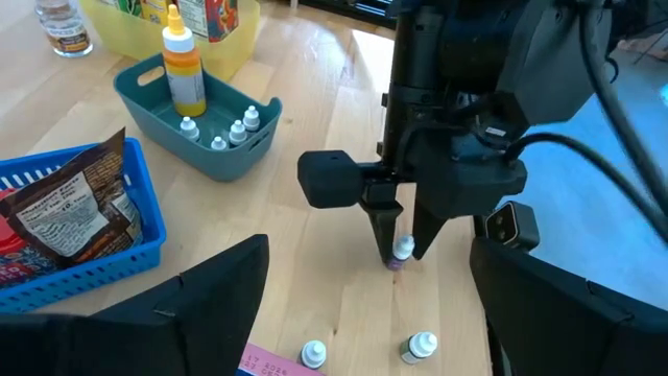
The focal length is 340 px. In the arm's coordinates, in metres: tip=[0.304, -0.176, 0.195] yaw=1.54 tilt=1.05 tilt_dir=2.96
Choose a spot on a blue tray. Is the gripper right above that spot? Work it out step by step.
Blue tray: at (56, 286)
Going straight down, the gripper lands at: (287, 374)
Error right in the picture ≈ -0.168 m
Error up in the picture ≈ 0.041 m
Picture right, in the arm's axes = (cos(yaw), sin(yaw)) = (cos(1.54), sin(1.54)) = (0.031, 1.000)
Picture up, in the arm's axes = (-sin(yaw), cos(yaw)) = (-1.000, 0.031)
Move = error right · picture right + error up · picture up = -0.168 · (0.031, 1.000) + 0.041 · (-1.000, 0.031) = (-0.046, -0.167) m
New position = tip + move = (0.304, -0.176) + (-0.046, -0.167) = (0.258, -0.343) m
Distance to move = √((-0.046)² + (-0.167)²) = 0.173 m
Lined up (within 0.02 m)? 0.173 ≥ 0.02, so no
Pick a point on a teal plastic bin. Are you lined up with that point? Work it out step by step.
Teal plastic bin: at (228, 163)
Going straight down, the gripper lands at: (287, 374)
Error right in the picture ≈ -0.077 m
Error up in the picture ≈ 0.171 m
Picture right, in the arm's axes = (cos(yaw), sin(yaw)) = (cos(1.54), sin(1.54)) = (0.031, 1.000)
Picture up, in the arm's axes = (-sin(yaw), cos(yaw)) = (-1.000, 0.031)
Move = error right · picture right + error up · picture up = -0.077 · (0.031, 1.000) + 0.171 · (-1.000, 0.031) = (-0.173, -0.072) m
New position = tip + move = (0.304, -0.176) + (-0.173, -0.072) = (0.131, -0.248) m
Distance to move = √((-0.173)² + (-0.072)²) = 0.187 m
Lined up (within 0.02 m)? 0.187 ≥ 0.02, so no
